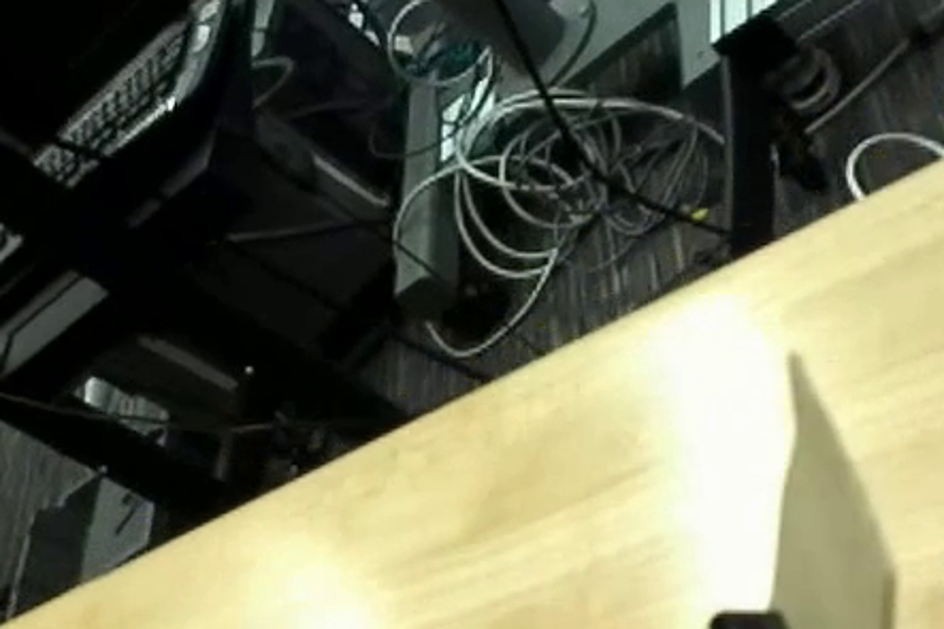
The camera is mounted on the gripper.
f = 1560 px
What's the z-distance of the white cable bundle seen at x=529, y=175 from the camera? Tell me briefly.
Looks like 210.3cm.
